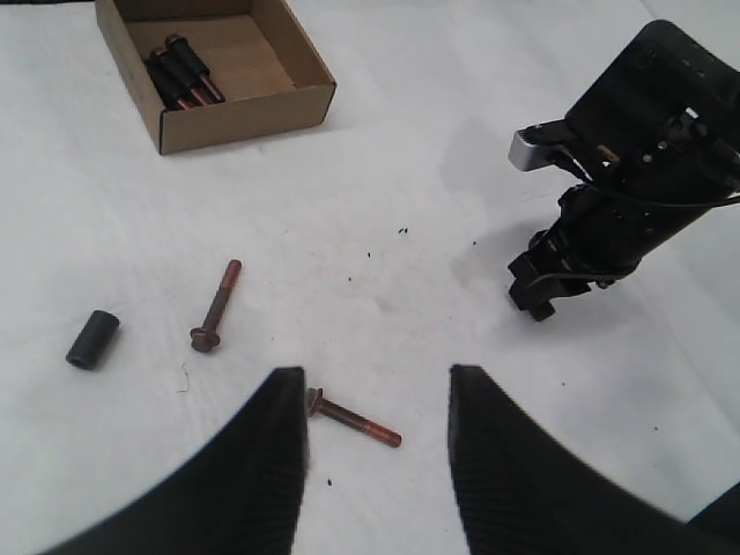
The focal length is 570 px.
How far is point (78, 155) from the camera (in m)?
0.433
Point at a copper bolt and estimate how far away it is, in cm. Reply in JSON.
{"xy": [353, 419], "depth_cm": 39.1}
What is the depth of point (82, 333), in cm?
35.5
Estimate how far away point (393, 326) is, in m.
0.447
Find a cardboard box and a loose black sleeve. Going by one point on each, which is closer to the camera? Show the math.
Cardboard box: pixel (249, 117), depth ≈ 47.0 cm
Loose black sleeve: pixel (94, 340), depth ≈ 35.3 cm
Depths: 35.3 < 47.0
Closer: loose black sleeve
